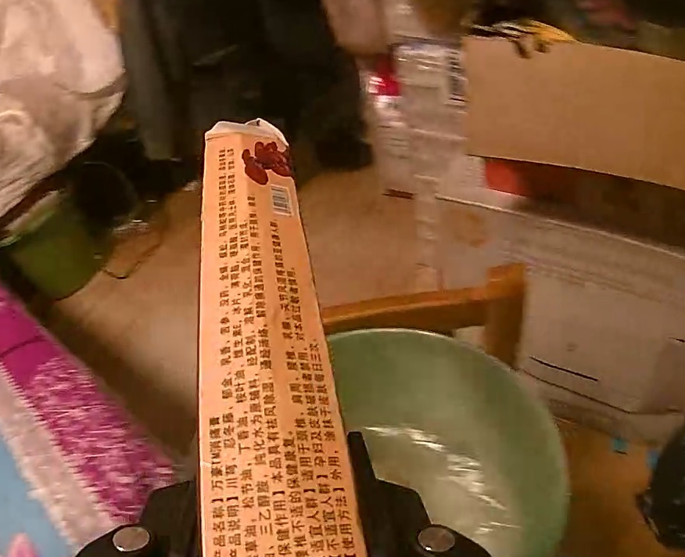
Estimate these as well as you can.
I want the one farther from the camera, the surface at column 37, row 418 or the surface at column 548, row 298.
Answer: The surface at column 548, row 298.
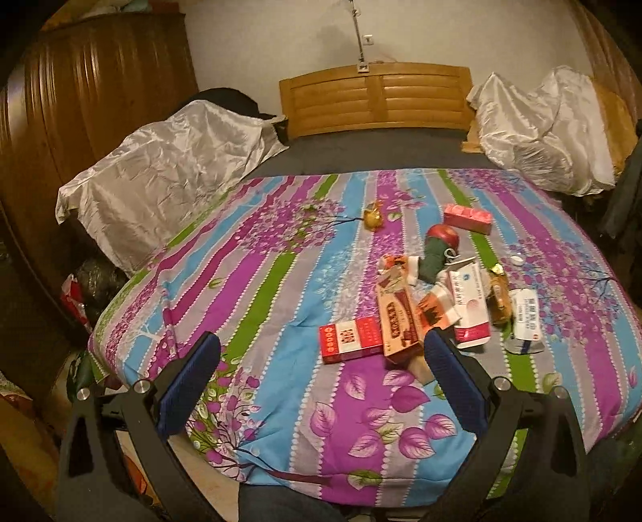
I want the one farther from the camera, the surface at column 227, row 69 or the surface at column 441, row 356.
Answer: The surface at column 227, row 69.
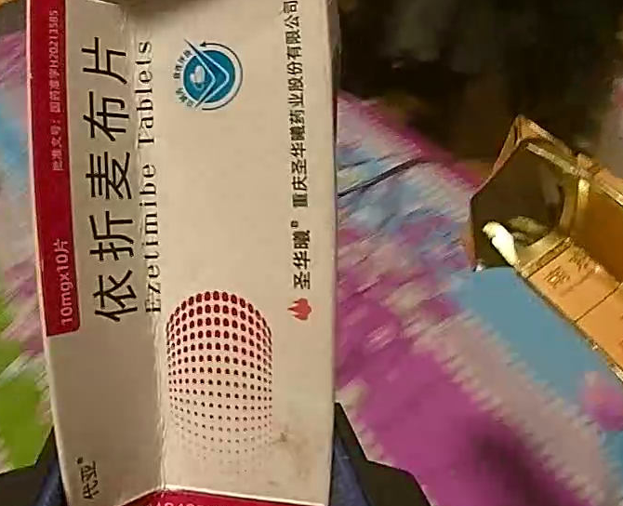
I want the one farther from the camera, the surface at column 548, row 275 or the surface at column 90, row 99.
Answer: The surface at column 548, row 275.
